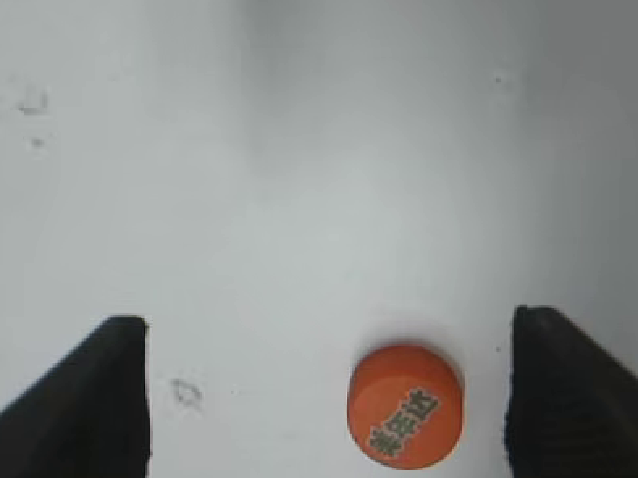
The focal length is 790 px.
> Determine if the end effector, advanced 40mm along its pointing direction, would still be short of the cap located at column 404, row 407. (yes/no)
Yes.
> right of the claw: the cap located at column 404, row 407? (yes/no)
Yes.
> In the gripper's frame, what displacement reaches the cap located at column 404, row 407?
Right by 19mm; down by 53mm; forward by 59mm.
